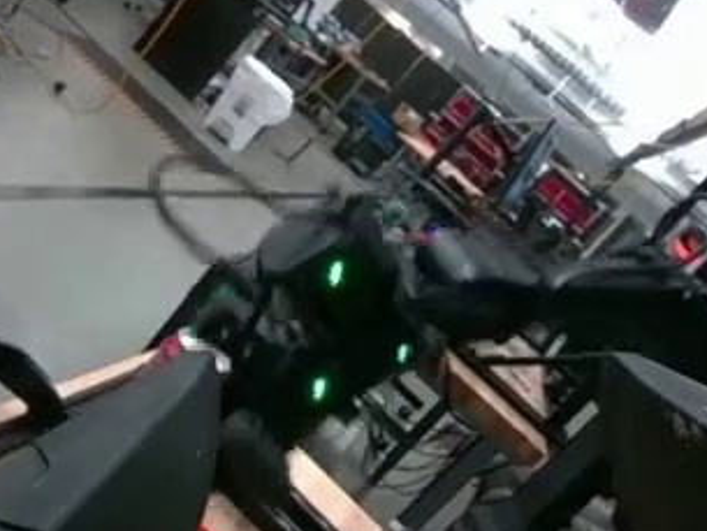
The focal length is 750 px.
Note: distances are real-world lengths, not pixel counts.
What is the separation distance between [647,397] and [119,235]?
329.5 cm

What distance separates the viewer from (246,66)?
5403 millimetres

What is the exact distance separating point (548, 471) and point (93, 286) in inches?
92.08

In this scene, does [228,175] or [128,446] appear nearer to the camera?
[128,446]

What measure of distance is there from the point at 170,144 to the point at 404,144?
1.76 meters

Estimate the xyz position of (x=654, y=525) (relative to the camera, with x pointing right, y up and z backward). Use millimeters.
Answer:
(37, -32, -92)

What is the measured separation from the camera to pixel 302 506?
0.77m

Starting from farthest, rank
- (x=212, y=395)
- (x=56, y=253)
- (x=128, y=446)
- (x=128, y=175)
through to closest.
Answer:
(x=128, y=175) > (x=56, y=253) > (x=212, y=395) > (x=128, y=446)

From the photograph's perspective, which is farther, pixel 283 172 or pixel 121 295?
pixel 283 172

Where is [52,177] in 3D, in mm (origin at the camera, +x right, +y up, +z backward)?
(-1299, 380, -3217)

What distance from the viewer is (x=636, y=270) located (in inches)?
22.28

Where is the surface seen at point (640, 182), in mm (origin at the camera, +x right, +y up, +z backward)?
(1937, 564, -5063)

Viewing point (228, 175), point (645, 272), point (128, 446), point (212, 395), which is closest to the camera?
point (128, 446)

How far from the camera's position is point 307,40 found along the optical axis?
5.54m

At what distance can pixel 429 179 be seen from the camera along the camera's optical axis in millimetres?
3181

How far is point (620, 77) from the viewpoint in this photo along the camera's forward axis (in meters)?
5.11

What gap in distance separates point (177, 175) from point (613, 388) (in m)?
4.35

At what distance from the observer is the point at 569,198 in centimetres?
512.4

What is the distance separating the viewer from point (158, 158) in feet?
14.24

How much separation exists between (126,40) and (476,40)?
261.9cm

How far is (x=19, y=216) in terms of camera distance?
2.76m

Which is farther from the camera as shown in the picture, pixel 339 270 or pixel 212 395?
pixel 339 270

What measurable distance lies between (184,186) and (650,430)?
14.085ft
